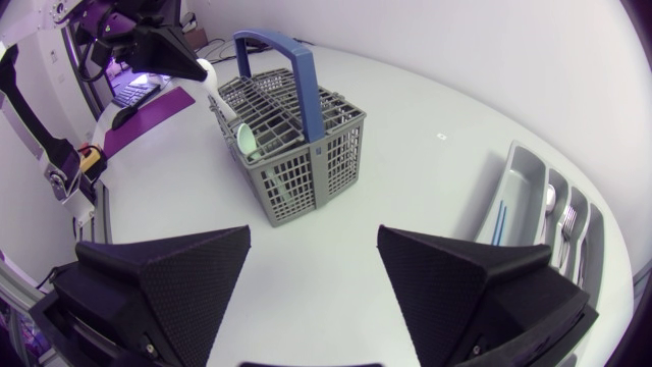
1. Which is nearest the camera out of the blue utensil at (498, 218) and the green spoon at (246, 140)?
the green spoon
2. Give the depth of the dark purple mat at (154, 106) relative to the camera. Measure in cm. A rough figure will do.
It's 64 cm away.
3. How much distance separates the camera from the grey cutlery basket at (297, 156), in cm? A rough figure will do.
It's roughly 23 cm from the lens.
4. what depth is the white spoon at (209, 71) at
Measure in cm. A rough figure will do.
Estimated at 21 cm.
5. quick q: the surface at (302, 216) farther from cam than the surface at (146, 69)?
yes
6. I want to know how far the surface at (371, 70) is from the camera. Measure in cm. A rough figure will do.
About 65 cm.
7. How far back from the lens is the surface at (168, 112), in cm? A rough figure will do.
It's roughly 58 cm from the lens.
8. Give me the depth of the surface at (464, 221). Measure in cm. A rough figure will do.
The depth is 28 cm.
